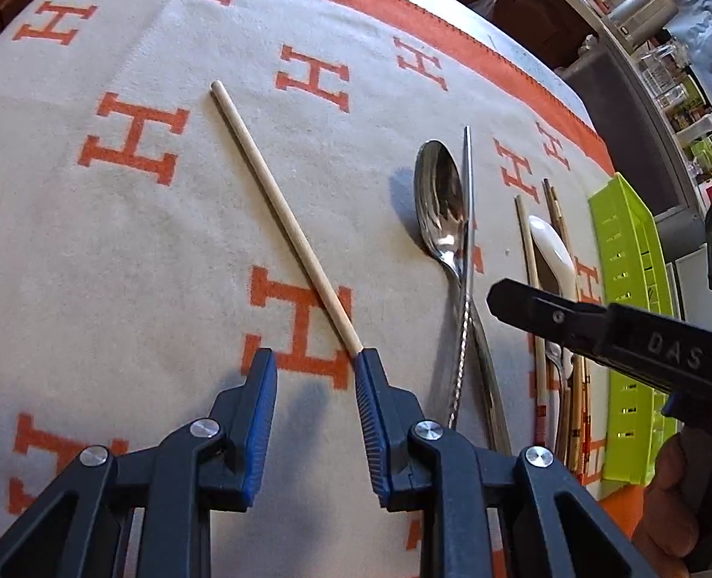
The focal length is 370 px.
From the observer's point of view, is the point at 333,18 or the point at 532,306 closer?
the point at 532,306

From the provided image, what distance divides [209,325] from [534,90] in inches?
17.17

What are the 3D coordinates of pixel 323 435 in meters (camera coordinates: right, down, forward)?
(-0.013, 0.062, 0.146)

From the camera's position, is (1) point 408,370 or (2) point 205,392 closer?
(2) point 205,392

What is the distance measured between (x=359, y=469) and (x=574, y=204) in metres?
0.317

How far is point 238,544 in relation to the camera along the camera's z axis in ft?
0.383

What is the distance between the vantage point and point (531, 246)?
0.798 feet

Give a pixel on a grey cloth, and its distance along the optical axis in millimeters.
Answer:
(72, 234), 116 millimeters

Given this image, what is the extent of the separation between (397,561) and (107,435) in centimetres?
14.4

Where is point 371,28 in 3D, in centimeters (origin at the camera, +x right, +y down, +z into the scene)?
(1.9, -20.8, 24.3)

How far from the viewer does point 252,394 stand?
97 mm

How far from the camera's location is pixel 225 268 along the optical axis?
0.475 ft

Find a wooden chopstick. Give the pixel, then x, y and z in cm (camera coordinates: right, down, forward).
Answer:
[279, 206], at (-3.4, -3.7, 16.0)

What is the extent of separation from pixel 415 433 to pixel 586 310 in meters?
0.089

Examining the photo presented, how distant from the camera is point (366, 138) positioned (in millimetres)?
201

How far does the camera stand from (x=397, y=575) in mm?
143

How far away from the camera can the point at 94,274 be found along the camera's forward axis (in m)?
0.117

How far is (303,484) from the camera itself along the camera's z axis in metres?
0.137
